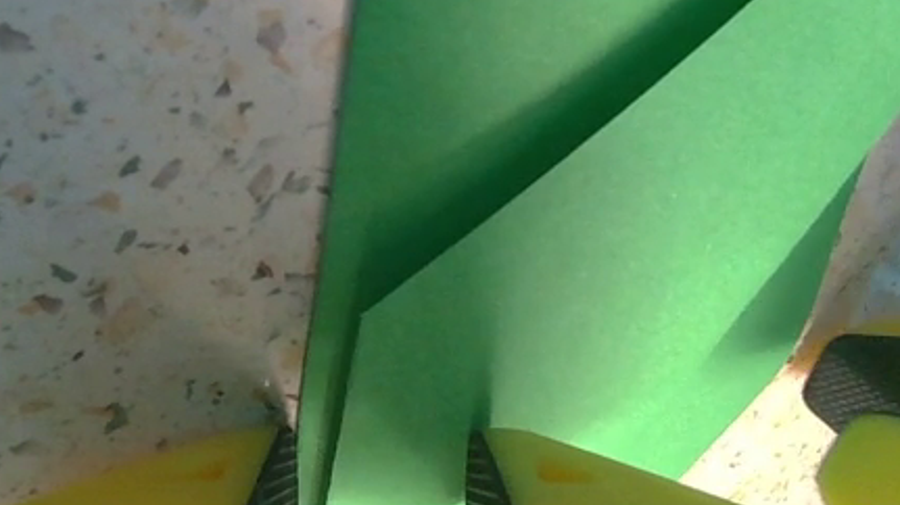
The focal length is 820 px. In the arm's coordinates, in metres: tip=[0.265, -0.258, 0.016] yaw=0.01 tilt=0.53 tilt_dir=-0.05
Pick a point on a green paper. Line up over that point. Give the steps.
Green paper: pixel (571, 324)
Spot straight below the gripper: (368, 450)
Error right in the image ≈ 0.027 m
Error up in the image ≈ 0.010 m
Image right, in the arm's axes = (cos(yaw), sin(yaw)) = (cos(0.01), sin(0.01)) = (1.000, 0.010)
Image up, in the arm's axes = (-sin(yaw), cos(yaw)) = (-0.010, 1.000)
Move = error right · image right + error up · image up = 0.027 · (1.000, 0.010) + 0.010 · (-0.010, 1.000) = (0.027, 0.010) m
Goal = tip + move = (0.265, -0.258) + (0.027, 0.010) = (0.292, -0.248) m
Length of the move = √(0.027² + 0.010²) = 0.029 m
Lined up already (within 0.02 m)? 0.029 ≥ 0.02, so no
